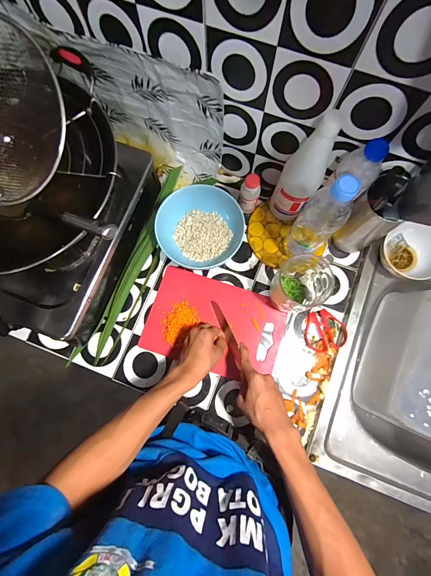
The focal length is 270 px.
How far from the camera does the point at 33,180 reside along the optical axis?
36.2cm

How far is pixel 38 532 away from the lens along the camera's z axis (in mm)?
255

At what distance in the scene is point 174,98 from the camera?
0.476 meters

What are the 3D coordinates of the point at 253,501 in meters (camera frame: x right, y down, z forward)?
(0.047, 0.258, 0.326)

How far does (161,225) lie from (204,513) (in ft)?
1.528

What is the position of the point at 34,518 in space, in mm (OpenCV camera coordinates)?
(-178, 225, 264)

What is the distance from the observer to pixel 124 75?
47.1 cm

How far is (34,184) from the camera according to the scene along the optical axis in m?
0.356

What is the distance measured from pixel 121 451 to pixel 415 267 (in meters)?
0.619

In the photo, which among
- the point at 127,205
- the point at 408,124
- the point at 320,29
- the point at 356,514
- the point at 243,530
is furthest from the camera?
the point at 356,514

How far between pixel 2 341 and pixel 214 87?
1365 millimetres

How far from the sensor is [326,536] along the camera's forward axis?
12.80 inches

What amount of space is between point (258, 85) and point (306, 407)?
1.838ft

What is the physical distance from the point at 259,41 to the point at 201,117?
169mm

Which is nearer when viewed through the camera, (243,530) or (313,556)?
(243,530)

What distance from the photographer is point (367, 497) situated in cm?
116.2

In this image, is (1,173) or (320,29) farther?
(1,173)

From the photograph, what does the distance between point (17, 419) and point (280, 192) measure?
1.547 meters

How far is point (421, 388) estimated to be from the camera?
50.2 centimetres

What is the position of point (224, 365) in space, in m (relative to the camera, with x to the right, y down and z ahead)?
(0.018, 0.154, 0.539)

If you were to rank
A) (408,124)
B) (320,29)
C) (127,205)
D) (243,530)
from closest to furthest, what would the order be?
(243,530), (320,29), (408,124), (127,205)

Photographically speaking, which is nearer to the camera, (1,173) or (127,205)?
(1,173)

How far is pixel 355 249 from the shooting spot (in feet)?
1.904
